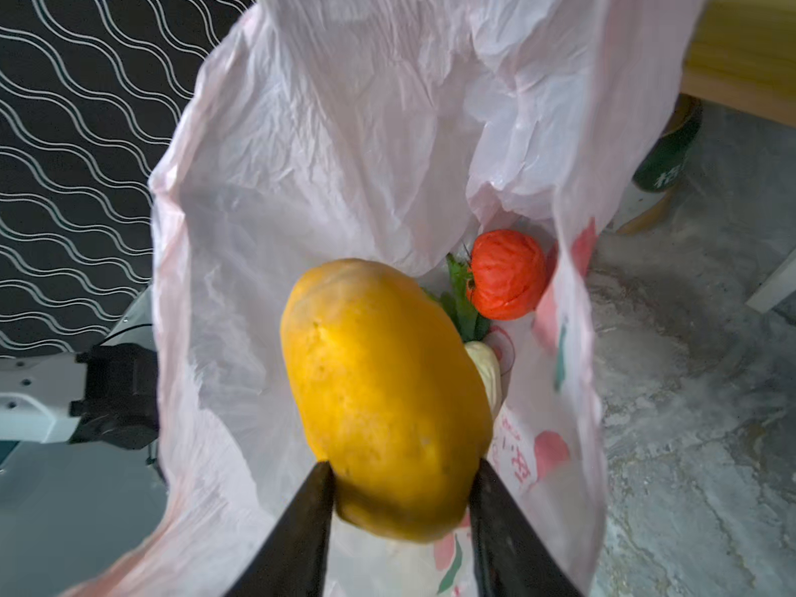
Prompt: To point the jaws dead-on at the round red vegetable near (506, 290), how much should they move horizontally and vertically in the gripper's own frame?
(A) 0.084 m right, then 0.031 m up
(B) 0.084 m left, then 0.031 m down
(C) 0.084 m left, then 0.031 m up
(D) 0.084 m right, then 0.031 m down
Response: D

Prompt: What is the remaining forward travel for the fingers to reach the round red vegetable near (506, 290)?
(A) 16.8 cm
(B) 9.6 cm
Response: A

